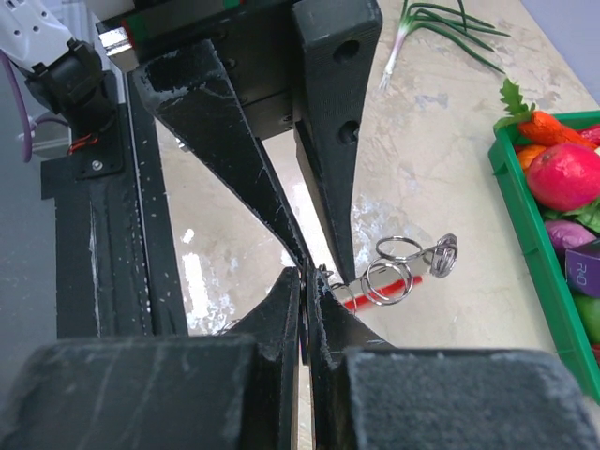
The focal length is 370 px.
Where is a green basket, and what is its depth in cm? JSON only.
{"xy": [565, 325], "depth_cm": 41.8}
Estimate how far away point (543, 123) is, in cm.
47.2
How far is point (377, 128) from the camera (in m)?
0.57
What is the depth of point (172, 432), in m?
0.03
